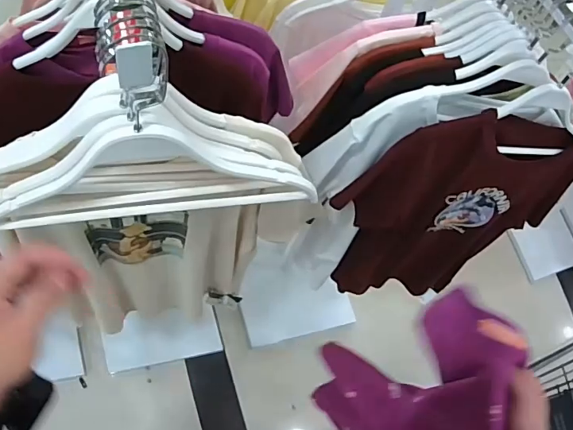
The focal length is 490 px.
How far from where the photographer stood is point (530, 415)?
17.06 inches

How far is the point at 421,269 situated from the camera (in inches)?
41.91

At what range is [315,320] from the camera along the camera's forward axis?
5.252 ft

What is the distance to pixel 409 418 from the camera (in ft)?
1.64

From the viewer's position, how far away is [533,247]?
2.03 meters

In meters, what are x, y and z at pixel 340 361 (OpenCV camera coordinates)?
(0.086, 0.232, 0.746)

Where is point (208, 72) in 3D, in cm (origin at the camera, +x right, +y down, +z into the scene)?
(-9.5, -17.4, 57.6)

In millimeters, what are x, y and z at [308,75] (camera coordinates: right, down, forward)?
(35, -217, 743)

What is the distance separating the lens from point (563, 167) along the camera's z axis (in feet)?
2.39

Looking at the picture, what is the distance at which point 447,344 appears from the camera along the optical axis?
50.9cm

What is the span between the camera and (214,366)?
1558 millimetres

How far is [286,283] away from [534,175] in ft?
3.33

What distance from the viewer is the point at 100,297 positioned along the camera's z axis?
2.712 ft
